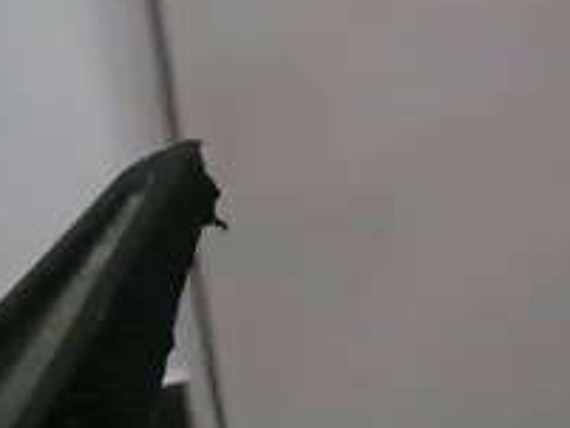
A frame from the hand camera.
<question>distance camera pixel (299, 375)</question>
<answer>38.5cm.</answer>
<question>What distance separates pixel (310, 222) from the camera?</question>
<answer>33.6cm.</answer>
<question>What's the z-distance of pixel (18, 253) from the camera?</question>
<answer>59.1cm.</answer>
<question>Where along the depth axis is pixel (483, 202), counting from the camera?</question>
<answer>35.4cm.</answer>
<question>At what distance from the camera does pixel (534, 69) appear?</question>
<answer>32.0cm.</answer>
<question>Depth of pixel (307, 236) from the viewer?</question>
<answer>34.0cm.</answer>
